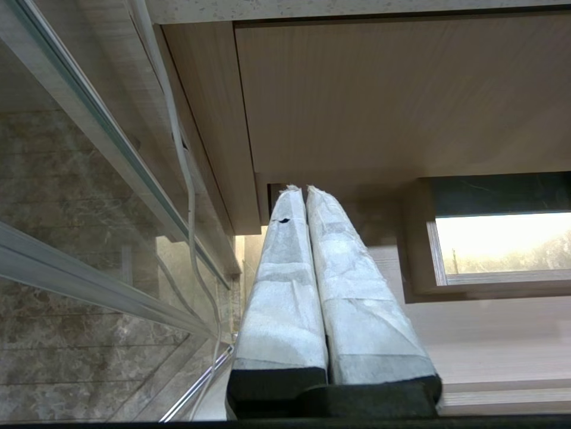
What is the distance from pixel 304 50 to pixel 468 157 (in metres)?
0.34

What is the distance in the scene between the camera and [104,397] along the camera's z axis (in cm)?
86.3

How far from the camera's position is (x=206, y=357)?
909 millimetres

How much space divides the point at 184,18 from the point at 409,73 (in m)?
0.22

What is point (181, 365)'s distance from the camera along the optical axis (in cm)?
90.7

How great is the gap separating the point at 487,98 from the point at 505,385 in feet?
1.77

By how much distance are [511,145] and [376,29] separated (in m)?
0.32

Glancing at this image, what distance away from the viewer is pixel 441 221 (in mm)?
850

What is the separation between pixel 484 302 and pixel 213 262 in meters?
0.53

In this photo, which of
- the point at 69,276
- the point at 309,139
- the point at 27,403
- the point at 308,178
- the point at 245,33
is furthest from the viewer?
the point at 27,403

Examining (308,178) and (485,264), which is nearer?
(308,178)

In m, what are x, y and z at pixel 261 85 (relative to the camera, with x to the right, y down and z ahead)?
(-0.027, -0.129, 0.389)

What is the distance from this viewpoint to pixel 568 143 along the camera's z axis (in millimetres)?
549

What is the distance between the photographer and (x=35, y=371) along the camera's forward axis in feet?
2.87

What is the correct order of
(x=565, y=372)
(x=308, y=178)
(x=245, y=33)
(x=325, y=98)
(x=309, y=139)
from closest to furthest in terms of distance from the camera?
(x=245, y=33) → (x=325, y=98) → (x=309, y=139) → (x=308, y=178) → (x=565, y=372)

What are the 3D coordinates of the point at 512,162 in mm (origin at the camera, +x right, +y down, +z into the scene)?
(340, -78, 601)

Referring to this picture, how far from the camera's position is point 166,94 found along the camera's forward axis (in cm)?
29.3

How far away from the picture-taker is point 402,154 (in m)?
0.55

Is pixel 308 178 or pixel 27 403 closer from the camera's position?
pixel 308 178

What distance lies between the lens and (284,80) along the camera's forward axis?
1.258ft

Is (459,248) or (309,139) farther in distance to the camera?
(459,248)

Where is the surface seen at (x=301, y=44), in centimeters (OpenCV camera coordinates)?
(1.2, -14.7, 33.9)

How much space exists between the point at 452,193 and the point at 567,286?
274 millimetres
